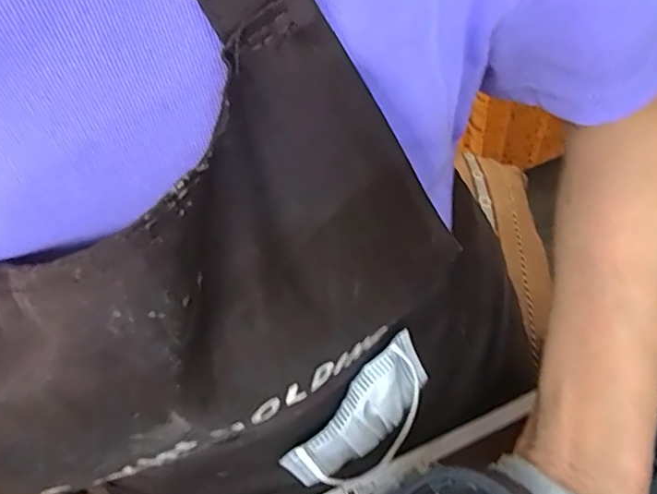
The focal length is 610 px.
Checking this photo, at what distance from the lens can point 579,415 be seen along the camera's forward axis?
0.812 feet

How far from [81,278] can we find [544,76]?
0.198 m

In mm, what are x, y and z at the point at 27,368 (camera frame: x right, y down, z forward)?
(-78, 32, 164)

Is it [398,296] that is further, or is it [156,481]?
[156,481]

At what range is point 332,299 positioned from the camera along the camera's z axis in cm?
20.5

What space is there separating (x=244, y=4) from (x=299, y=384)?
0.130 meters

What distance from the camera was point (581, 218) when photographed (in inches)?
11.10

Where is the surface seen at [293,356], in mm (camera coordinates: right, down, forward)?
(-12, 38, 207)

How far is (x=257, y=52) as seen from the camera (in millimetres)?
160

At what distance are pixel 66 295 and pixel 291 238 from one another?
64 mm

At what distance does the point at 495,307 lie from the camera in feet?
1.328

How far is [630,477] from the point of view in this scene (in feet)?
0.756

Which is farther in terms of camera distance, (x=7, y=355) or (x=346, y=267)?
(x=346, y=267)

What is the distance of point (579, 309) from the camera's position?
0.266 metres

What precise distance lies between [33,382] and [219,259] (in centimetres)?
5.7

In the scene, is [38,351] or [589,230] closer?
[38,351]

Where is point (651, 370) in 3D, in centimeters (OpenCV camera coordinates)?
(13.8, 5.3, 24.6)

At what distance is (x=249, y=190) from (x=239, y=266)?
0.022 m

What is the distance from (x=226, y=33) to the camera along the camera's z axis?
15.5 cm

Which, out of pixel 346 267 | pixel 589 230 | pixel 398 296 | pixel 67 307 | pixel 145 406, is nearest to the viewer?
pixel 67 307

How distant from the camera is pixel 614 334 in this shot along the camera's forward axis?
251 mm

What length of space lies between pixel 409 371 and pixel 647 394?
11.9 cm

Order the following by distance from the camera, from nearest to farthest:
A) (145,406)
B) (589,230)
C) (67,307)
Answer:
1. (67,307)
2. (145,406)
3. (589,230)
